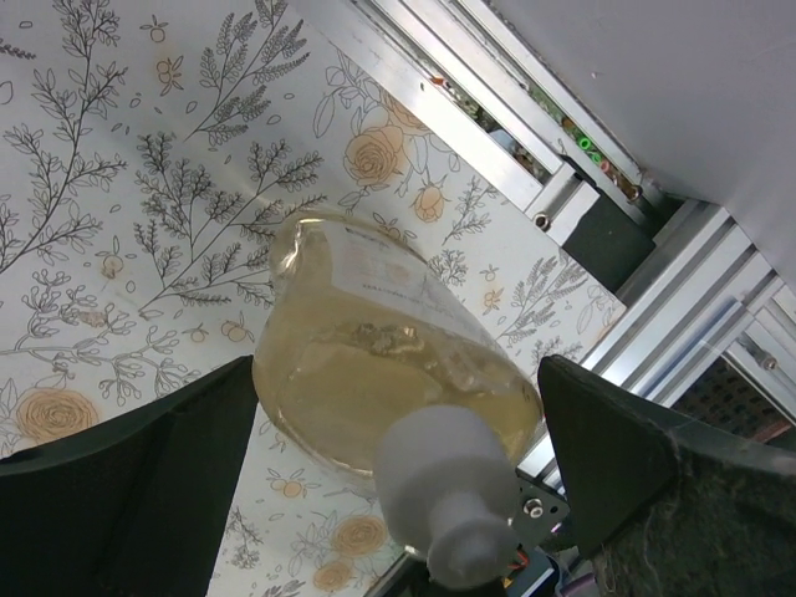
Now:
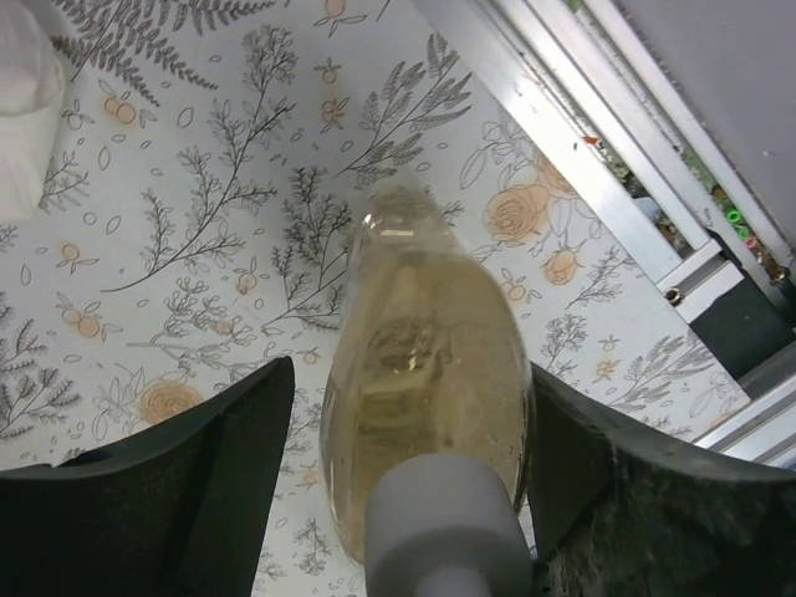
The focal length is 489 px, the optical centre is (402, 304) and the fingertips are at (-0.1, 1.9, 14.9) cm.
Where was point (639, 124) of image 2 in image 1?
[482, 64]
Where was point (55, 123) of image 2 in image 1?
out of view
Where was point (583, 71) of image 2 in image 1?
[420, 17]
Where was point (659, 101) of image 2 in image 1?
[497, 41]
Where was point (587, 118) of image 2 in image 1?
[430, 60]
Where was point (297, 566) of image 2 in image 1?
[230, 563]
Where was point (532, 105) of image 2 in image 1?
[374, 50]
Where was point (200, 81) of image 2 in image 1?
[14, 51]
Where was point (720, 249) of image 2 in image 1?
[574, 171]
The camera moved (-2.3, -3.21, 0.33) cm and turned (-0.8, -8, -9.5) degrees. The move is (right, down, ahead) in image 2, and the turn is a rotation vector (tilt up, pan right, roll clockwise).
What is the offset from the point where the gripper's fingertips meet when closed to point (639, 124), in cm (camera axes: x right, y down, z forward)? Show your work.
Match in image 1: (482, 64)
Lens distortion: small
Corrected for the turn = (482, 64) rotated by (0.8, 8, 9.5) degrees = (596, 69)
Parallax in y = 69 - 124 = -55 px
Pixels from centre = 69 - 304 = -235 px
Depth = (focal length * move down - pixels from centre * move ahead) / parallax = (489 * (-3.21) - (-235) * 0.33) / (-55) = (-1569.69 - (-77.55)) / (-55) = -1492.14 / (-55) = 27.1 cm
Right of the camera ~ 13.3 cm
Down from the camera ~ -10.1 cm
From the fingertips = (right, down, depth) - fingertips = (13.3, -10.1, 27.1) - (-0.1, 1.9, 14.9) = (13.4, -12.0, 12.2) cm
Between the fingers? no
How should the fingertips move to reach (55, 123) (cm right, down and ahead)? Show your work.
Match in image 1: out of view, so can't triangulate
Estimated depth ~ 20.4 cm
Right of the camera ~ -14.7 cm
Down from the camera ~ -7.7 cm
From the fingertips = (right, down, depth) - fingertips = (-14.7, -7.7, 20.4) - (-0.1, 1.9, 14.9) = (-14.6, -9.6, 5.5) cm
Between the fingers? no
